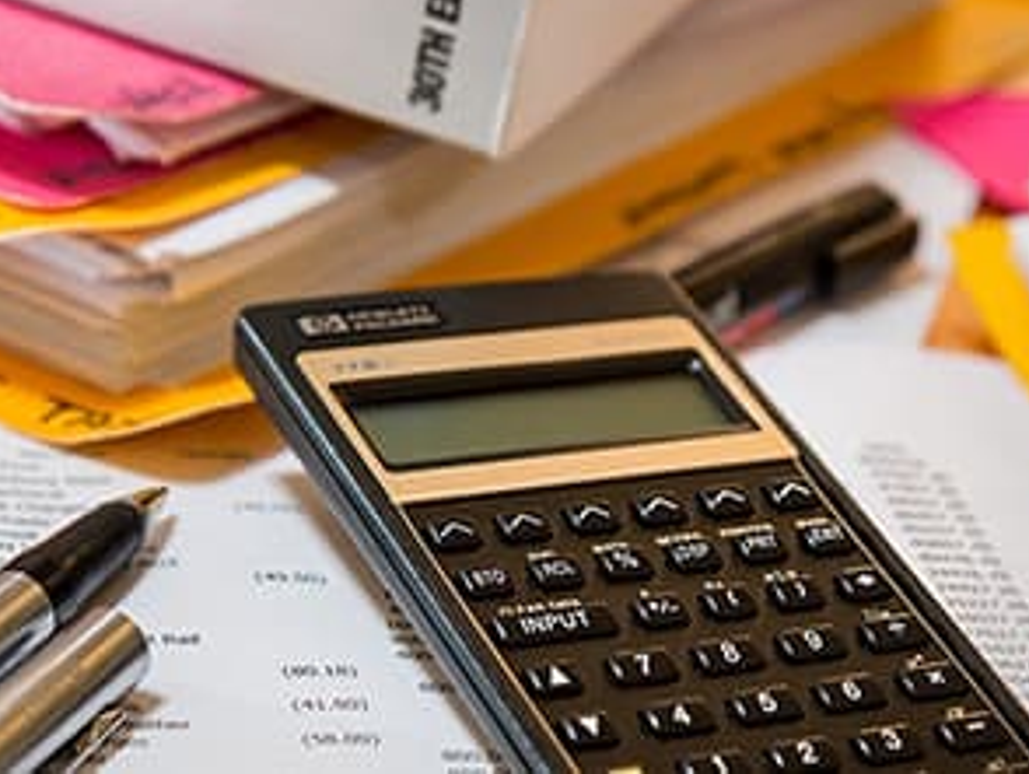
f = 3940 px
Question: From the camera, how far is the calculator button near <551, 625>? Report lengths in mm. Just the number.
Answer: 569

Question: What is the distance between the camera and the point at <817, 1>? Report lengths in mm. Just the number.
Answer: 771

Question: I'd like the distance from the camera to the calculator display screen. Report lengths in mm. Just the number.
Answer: 611

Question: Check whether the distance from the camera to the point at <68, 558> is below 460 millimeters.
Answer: no

